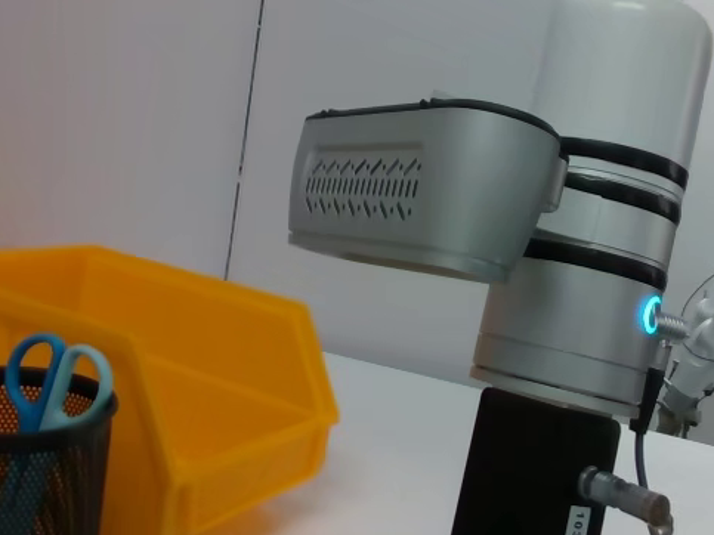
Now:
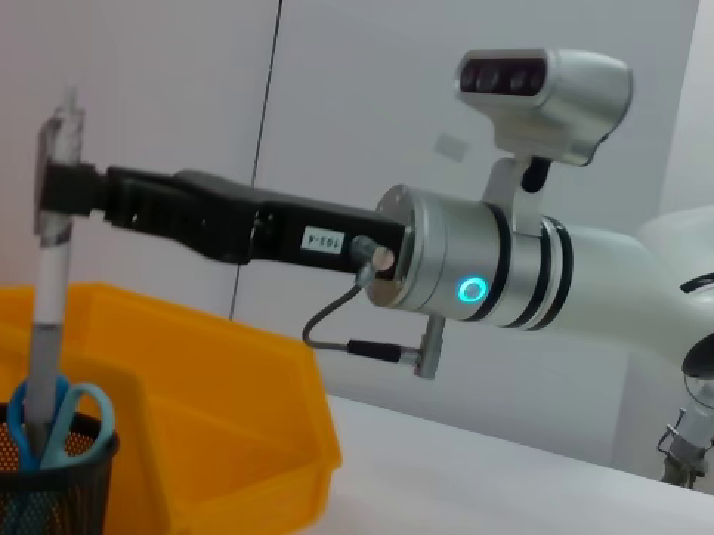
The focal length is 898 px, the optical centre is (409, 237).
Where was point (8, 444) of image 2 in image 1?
[7, 406]
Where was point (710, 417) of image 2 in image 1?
[703, 368]
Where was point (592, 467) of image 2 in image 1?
hidden
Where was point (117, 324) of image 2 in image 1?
[112, 286]
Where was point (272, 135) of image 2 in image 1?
[262, 94]
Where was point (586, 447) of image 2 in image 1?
hidden
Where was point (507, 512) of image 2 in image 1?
hidden
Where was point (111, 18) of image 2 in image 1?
out of view
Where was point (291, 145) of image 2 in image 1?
[282, 104]
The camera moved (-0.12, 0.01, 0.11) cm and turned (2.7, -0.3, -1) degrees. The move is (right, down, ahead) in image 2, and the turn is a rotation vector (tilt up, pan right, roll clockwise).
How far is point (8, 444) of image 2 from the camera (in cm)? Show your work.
Same point in image 1: (7, 406)
Lens distortion: small
With the camera's turn undone = (7, 406) rotated by (-2.7, 0.3, 1) degrees = (5, 443)
Shift in x = 5 - 8 = -3 px, too small to triangulate
Depth ≈ 39.0 cm
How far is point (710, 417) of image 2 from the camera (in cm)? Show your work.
Same point in image 1: (703, 368)
Lens distortion: small
With the camera's turn undone = (703, 368) rotated by (-2.7, 0.3, 1) degrees = (708, 417)
Shift in x = 708 - 710 = -2 px, too small to triangulate
Depth ≈ 195.5 cm
